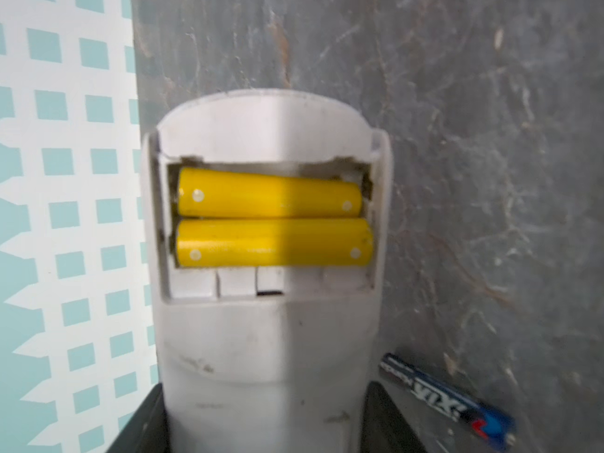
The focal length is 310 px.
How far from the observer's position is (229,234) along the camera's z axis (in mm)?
70

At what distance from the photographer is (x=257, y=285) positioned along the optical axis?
74 millimetres

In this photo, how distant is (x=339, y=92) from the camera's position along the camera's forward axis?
0.138m

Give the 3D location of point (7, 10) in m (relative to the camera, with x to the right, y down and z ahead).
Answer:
(-0.313, -0.215, 0.297)

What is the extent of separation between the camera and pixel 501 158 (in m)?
0.099

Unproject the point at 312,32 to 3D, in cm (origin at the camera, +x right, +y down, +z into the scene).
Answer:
(0.4, -8.4, 14.6)

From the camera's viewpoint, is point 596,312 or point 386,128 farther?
point 386,128

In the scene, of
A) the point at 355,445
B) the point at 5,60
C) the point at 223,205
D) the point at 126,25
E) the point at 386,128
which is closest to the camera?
the point at 223,205

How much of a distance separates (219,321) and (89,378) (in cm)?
46.5

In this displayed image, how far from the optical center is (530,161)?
3.70 inches

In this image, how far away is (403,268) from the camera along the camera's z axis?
0.414ft

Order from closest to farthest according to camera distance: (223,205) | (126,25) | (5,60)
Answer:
(223,205) < (5,60) < (126,25)

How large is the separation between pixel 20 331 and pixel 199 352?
0.427m

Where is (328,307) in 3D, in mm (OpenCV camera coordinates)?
(6, 18, 76)

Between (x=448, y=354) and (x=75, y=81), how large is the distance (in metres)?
0.445

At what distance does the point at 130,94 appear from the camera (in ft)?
1.269

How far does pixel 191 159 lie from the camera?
0.067 meters

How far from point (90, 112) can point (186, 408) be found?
407 millimetres

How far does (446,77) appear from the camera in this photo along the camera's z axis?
10.7 cm

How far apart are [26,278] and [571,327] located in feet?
1.553

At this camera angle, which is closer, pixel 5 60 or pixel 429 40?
pixel 429 40

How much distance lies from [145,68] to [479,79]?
0.335 metres

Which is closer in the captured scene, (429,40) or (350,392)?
(350,392)
